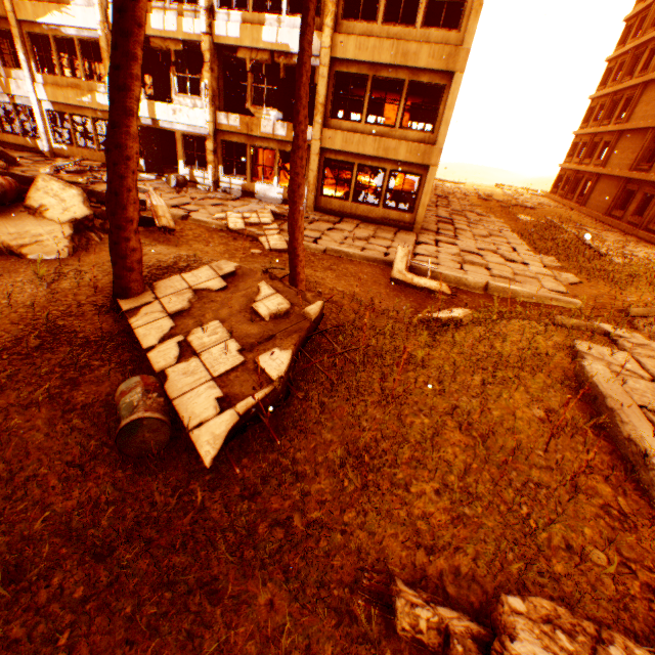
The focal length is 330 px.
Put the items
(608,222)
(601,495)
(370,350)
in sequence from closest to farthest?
(601,495) < (370,350) < (608,222)

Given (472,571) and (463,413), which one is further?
(463,413)

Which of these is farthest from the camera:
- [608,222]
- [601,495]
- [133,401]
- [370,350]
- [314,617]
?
[608,222]

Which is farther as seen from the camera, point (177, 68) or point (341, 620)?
point (177, 68)

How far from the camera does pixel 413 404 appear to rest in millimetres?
3998

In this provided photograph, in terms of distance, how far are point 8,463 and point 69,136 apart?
2853cm

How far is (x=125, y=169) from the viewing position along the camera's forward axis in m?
4.61

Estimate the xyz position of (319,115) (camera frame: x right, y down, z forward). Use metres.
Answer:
(-0.31, -8.61, 13.27)

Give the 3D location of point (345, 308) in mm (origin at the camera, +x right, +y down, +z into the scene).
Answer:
(377, -399, 6898)

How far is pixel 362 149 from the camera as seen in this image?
44.2 ft

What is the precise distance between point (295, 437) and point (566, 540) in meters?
2.72

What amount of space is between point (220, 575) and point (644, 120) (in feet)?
118

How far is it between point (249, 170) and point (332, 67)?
541 cm

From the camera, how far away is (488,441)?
11.8 feet

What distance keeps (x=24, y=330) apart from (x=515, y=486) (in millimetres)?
6715

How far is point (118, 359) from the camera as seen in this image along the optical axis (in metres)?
4.86

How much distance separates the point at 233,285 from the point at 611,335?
274 inches

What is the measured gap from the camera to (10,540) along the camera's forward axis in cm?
279

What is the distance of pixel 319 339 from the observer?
5.59 m

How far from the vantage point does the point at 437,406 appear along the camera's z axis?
393 centimetres

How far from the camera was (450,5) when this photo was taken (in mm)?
15055

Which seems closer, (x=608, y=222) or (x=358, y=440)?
(x=358, y=440)

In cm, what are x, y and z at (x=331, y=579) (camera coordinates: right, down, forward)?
(3, 209, 271)
